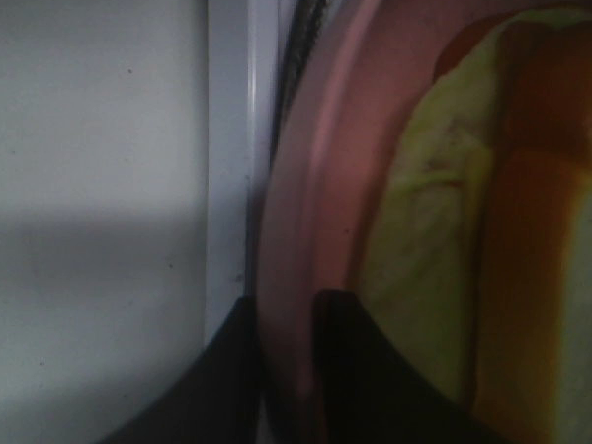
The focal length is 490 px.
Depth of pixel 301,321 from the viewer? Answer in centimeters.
9.6 centimetres.

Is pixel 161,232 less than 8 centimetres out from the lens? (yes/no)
No.

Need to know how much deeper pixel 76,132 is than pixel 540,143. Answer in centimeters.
2.1 centimetres.

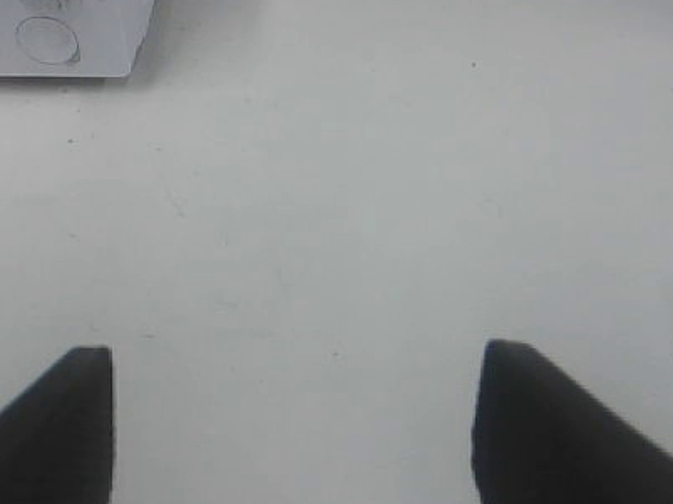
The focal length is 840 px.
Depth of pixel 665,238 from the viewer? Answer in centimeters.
46.3 centimetres.

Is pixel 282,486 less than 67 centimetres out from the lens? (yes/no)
Yes.

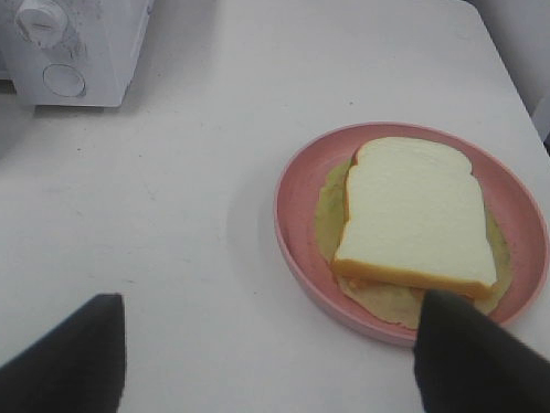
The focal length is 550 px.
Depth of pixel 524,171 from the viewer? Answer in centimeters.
50.4 centimetres.

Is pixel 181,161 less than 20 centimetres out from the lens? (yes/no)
No.

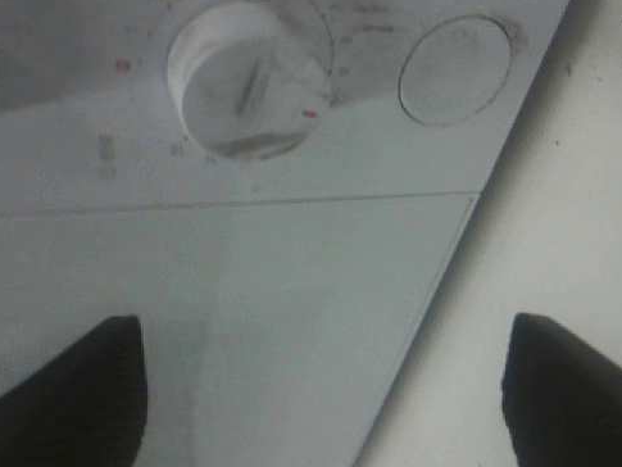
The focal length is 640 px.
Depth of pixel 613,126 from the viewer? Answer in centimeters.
18.7 centimetres.

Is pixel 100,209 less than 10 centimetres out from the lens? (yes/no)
No.

